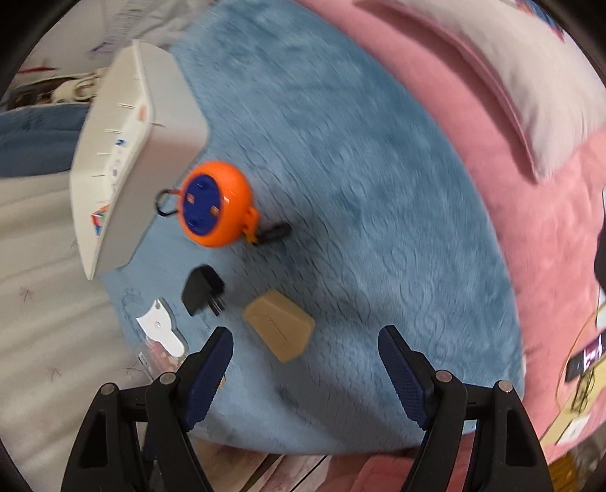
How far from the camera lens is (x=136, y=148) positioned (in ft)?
0.439

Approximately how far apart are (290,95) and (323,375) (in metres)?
0.236

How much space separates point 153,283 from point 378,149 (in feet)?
1.003

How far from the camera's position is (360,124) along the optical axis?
133 millimetres

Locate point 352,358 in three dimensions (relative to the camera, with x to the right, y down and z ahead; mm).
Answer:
(37, 74, 177)

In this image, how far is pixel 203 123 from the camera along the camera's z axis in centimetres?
17.6

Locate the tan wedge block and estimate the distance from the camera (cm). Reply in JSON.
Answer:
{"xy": [280, 329], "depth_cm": 18.5}

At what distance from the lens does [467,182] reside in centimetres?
11.6

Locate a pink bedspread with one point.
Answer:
[549, 189]

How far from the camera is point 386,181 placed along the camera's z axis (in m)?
0.137

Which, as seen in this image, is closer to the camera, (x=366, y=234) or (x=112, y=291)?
(x=366, y=234)

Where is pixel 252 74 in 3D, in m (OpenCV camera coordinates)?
(-0.048, -0.170, 0.150)

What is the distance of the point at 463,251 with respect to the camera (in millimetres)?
127

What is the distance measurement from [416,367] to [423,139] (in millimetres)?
132

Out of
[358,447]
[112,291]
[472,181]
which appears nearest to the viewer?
[472,181]

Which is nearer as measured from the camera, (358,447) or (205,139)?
(205,139)

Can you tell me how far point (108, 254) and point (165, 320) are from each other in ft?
0.446

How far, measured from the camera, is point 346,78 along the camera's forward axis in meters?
0.126

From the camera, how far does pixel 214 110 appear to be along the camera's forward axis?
0.172 metres
